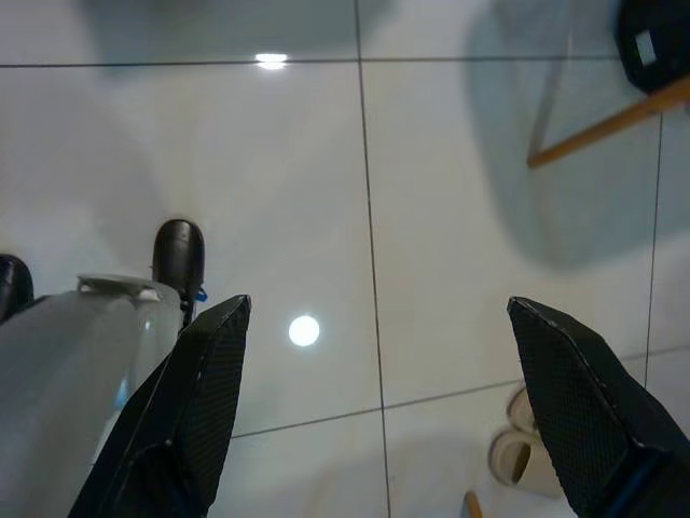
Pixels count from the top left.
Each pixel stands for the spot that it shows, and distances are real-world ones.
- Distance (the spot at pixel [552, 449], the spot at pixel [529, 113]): 84.2 cm
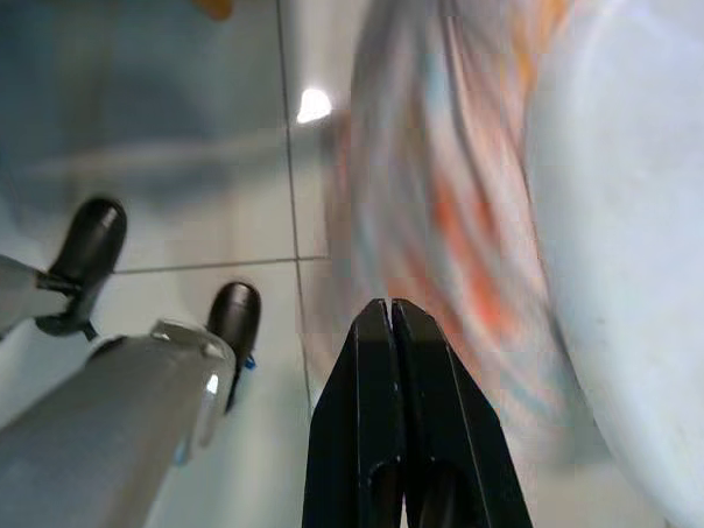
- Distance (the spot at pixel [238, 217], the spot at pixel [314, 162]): 13.1 cm
